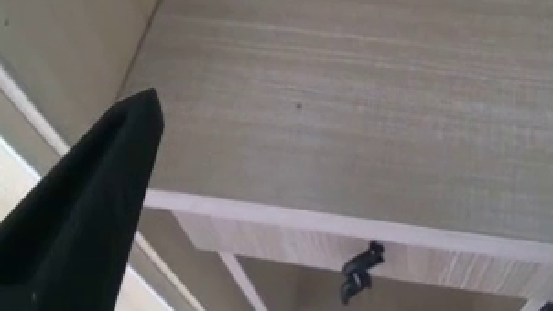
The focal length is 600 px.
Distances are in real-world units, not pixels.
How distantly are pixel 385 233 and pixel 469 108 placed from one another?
0.292 ft

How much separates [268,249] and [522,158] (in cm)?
19.4

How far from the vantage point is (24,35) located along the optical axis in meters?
0.282

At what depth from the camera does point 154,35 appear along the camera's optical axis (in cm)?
39.5

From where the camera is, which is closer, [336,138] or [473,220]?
[473,220]

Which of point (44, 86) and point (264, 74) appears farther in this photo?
point (264, 74)

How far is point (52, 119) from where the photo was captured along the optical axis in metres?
0.313

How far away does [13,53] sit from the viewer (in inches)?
10.90

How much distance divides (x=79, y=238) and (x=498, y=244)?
0.261 meters

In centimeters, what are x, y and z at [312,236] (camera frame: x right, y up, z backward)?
(2.4, -5.3, -38.9)

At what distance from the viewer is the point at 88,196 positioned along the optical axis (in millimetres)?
98

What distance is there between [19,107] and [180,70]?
10.9 centimetres

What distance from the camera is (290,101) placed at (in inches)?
14.05

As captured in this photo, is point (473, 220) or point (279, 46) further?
point (279, 46)

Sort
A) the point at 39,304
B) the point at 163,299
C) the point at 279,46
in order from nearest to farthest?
the point at 39,304 < the point at 279,46 < the point at 163,299

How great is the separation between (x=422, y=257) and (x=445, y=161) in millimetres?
85

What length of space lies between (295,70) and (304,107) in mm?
28

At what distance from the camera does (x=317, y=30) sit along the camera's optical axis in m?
0.381

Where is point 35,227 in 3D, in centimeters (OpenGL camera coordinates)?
(-3.6, -1.1, -9.4)

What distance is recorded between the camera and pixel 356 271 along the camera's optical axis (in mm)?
360

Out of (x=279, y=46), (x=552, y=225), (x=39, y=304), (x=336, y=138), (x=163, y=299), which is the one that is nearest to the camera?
(x=39, y=304)

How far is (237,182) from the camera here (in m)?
0.336

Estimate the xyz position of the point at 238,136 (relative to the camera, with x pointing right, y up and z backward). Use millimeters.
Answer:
(-21, 11, -350)
